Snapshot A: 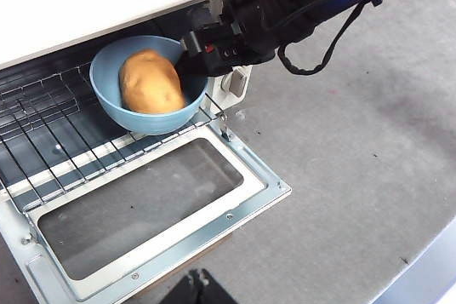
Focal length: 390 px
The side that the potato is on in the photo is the left.
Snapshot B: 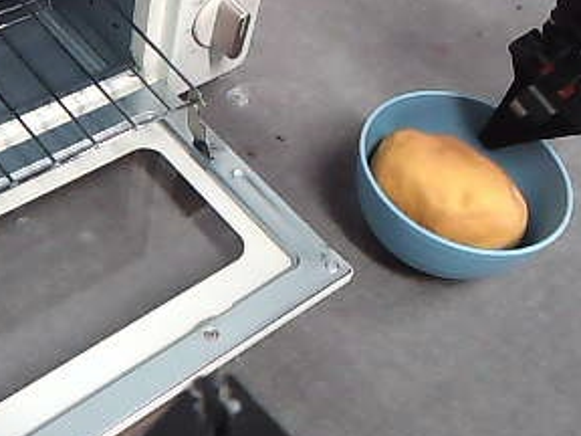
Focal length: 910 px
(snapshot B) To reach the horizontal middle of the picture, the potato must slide left.
